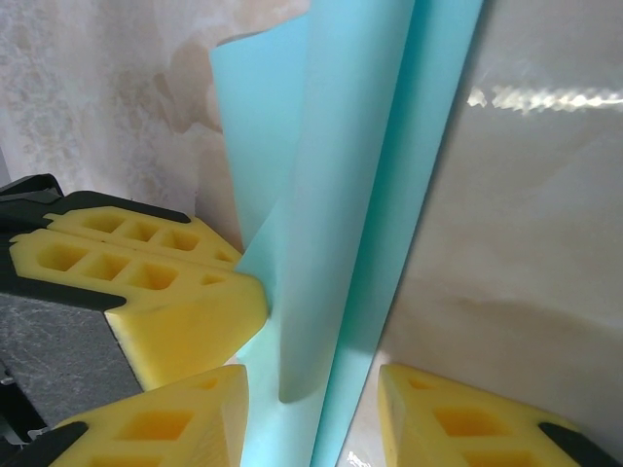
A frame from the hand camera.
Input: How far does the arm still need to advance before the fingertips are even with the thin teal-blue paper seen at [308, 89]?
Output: In the pointing direction, the distance still to close between the jaws and the thin teal-blue paper seen at [308, 89] is 1.8 cm.
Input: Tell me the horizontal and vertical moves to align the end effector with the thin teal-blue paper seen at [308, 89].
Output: Aligning the claw with the thin teal-blue paper seen at [308, 89] in the end effector's frame takes 0.1 cm to the left and 6.5 cm up.
